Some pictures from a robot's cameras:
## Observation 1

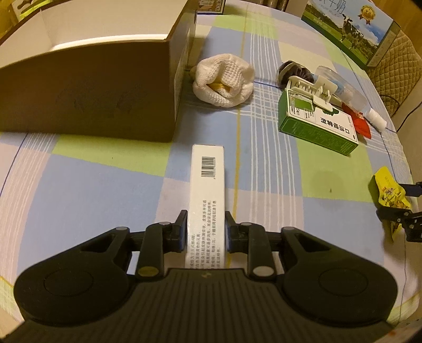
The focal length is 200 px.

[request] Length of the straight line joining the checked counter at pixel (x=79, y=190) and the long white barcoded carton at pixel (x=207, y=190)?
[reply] Straight line: 13.4 cm.
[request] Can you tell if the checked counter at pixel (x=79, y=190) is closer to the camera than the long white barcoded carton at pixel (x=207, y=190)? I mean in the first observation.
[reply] No.
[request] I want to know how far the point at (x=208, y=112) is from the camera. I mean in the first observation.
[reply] Estimated at 23.1 cm.
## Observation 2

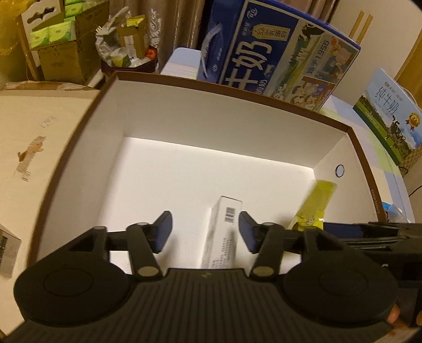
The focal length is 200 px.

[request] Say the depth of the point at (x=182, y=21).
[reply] 109.4 cm from the camera.
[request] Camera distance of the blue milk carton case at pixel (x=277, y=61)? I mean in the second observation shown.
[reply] About 25.9 cm from the camera.
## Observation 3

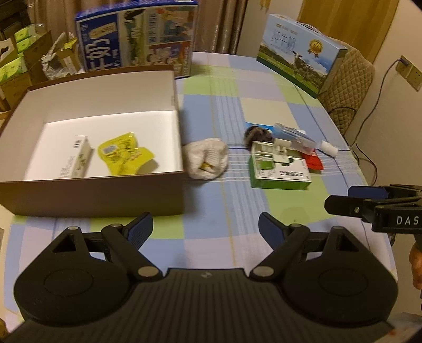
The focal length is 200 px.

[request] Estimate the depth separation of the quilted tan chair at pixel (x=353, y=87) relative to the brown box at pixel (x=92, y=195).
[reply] The quilted tan chair at pixel (x=353, y=87) sits 48.4 cm further back.
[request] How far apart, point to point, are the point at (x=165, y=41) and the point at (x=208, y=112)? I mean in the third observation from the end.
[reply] Roughly 13.3 cm in a straight line.
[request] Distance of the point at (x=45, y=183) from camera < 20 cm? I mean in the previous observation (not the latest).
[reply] No.
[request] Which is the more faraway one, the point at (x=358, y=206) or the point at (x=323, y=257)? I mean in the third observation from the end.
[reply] The point at (x=358, y=206) is more distant.
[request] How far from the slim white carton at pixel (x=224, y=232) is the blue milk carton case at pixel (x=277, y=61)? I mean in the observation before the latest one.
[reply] Roughly 25.7 cm in a straight line.
